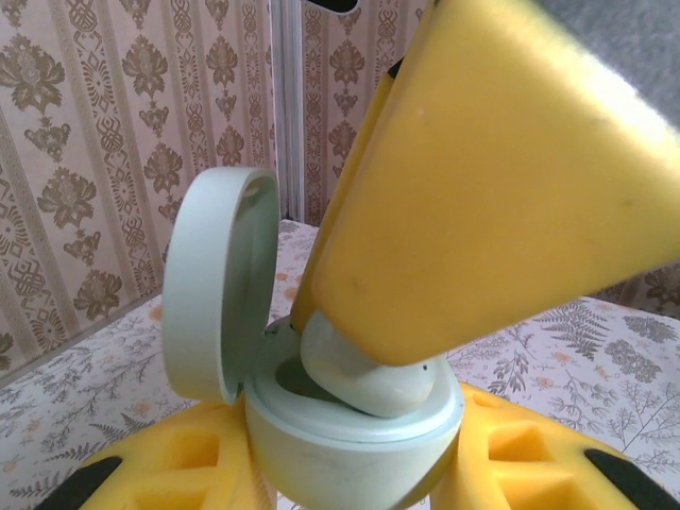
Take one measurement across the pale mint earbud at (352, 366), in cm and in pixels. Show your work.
Real size ≈ 2.1 cm
Endpoints: (301, 344), (425, 399)
Size in the image = √((425 − 301)² + (399 − 344)²) = 136 px
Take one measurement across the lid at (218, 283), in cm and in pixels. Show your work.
Real size ≈ 3.9 cm
Endpoints: (204, 400), (232, 168)
Size in the image = √((232 − 204)² + (400 − 168)²) = 234 px
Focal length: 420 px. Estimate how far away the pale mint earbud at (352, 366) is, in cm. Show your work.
Depth = focal length × real size / size in the image = 420 × 2.1 / 136 = 6.5 cm
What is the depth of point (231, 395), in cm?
7.2
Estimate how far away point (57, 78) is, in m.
0.45
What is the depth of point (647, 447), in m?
0.39
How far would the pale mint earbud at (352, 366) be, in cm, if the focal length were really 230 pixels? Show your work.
Depth = focal length × real size / size in the image = 230 × 2.1 / 136 = 3.6 cm
